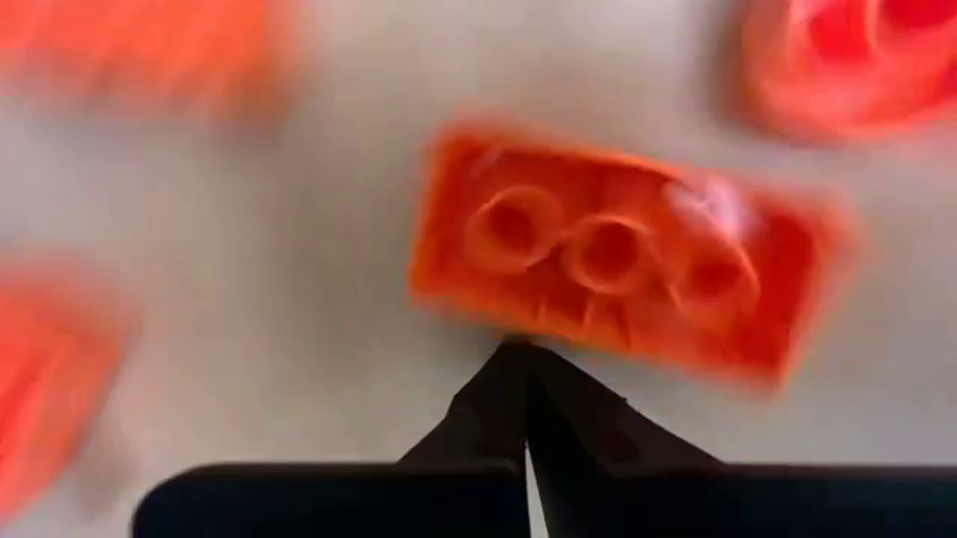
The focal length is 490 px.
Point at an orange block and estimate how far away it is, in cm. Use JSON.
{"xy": [630, 254], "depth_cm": 9.2}
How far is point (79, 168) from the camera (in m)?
0.10
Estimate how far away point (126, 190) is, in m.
0.10
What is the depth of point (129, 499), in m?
0.13
